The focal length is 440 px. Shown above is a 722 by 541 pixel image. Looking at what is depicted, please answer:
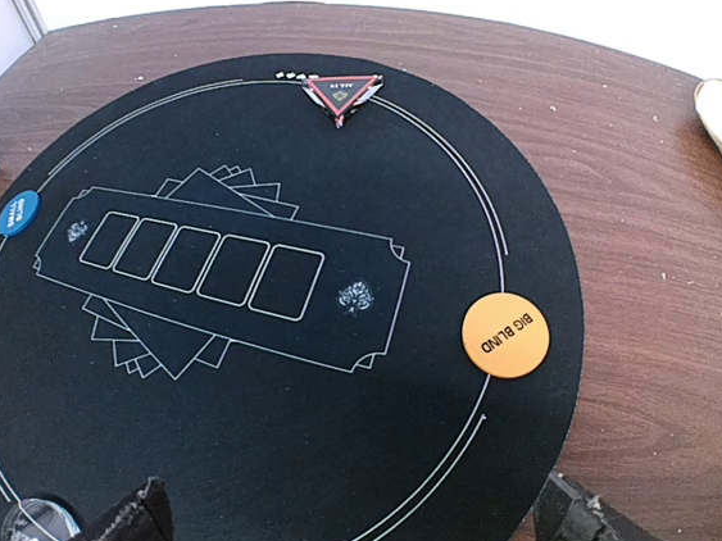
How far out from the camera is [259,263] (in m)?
0.258

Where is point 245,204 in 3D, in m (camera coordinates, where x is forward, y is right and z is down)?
(0.284, -0.078, -0.045)

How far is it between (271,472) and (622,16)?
0.541 m

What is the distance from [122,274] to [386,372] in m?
0.182

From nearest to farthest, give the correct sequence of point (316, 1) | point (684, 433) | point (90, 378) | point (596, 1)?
point (684, 433) → point (90, 378) → point (596, 1) → point (316, 1)

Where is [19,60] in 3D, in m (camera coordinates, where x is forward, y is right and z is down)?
(0.496, -0.550, -0.344)

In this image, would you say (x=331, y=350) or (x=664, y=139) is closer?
(x=331, y=350)

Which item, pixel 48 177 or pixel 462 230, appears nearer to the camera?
pixel 462 230

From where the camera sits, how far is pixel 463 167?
0.961 feet

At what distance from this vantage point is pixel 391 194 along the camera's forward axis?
0.927 ft

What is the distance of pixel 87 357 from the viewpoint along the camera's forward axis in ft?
0.746

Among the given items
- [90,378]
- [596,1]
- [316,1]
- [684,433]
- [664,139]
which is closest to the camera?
[684,433]

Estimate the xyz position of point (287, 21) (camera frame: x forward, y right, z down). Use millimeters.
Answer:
(435, -82, -284)

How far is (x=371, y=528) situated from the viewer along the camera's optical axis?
0.582 ft

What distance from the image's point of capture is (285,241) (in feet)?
0.873

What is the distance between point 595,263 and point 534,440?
0.123 m

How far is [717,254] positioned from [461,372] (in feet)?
0.745

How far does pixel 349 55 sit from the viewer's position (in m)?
0.383

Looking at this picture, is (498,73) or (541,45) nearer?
(498,73)

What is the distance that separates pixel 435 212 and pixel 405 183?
0.100 ft

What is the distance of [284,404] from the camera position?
0.695 feet

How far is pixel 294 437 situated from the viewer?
0.203 meters

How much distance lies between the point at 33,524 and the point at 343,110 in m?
0.351
